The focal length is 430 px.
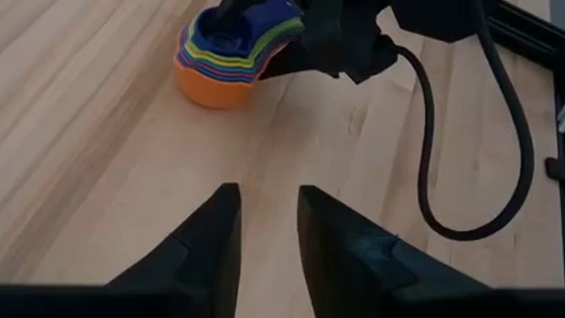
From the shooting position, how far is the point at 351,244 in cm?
7.7

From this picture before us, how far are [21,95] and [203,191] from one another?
18.4 centimetres

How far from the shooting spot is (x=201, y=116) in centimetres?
40.9

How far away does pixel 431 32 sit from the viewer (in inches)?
10.79

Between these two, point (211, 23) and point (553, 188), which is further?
point (553, 188)

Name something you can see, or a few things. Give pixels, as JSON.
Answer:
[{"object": "black cable", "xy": [527, 144]}]

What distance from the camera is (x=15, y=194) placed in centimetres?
31.9

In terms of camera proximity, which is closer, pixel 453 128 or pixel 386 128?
pixel 386 128

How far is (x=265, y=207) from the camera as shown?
1.279 ft

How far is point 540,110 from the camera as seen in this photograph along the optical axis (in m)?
0.58

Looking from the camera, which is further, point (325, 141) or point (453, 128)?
point (453, 128)

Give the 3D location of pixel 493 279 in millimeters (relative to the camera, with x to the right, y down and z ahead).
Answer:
(200, 115, 438)

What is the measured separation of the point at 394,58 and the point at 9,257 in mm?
326

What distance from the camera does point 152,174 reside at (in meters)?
0.37

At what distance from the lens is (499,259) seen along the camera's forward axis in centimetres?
45.2

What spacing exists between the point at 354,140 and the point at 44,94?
0.31 m

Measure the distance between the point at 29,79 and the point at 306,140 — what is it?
0.27m

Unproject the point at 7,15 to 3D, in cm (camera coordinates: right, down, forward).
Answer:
(-27.0, -14.1, 38.5)
